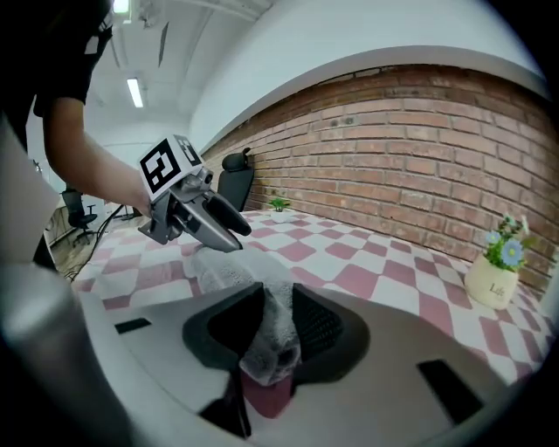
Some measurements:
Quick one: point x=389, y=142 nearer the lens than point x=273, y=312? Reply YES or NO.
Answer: NO
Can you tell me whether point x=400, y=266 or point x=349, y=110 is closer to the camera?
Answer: point x=400, y=266
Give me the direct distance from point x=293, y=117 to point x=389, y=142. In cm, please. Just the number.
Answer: 53.6
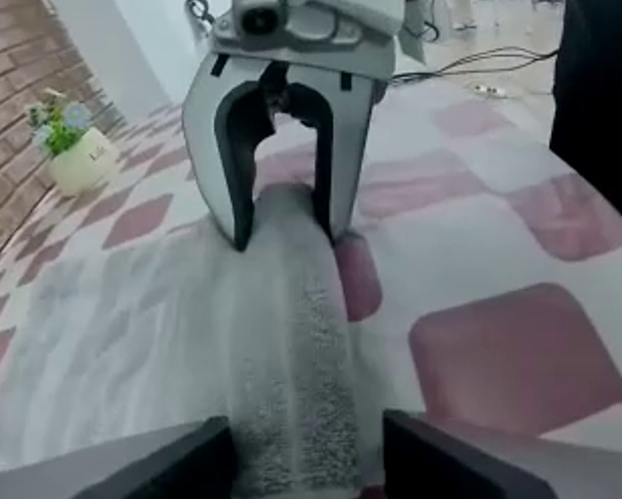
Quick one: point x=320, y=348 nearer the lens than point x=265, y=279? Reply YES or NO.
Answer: YES
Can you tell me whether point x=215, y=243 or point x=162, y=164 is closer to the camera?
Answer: point x=215, y=243
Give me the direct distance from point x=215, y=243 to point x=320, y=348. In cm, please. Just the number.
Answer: 8.3
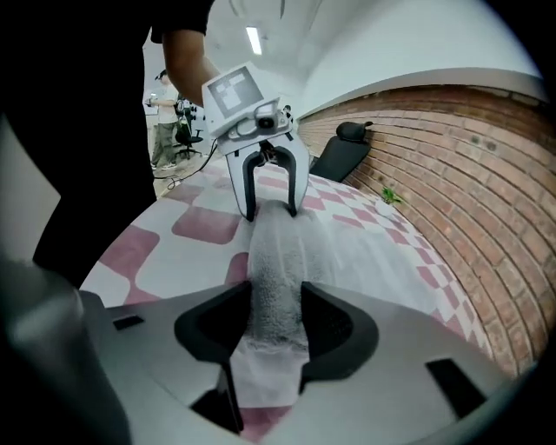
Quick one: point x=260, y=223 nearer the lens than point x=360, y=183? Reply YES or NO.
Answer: YES
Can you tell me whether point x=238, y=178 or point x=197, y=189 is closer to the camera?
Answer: point x=238, y=178
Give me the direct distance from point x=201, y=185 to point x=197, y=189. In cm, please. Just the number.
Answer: 1.6
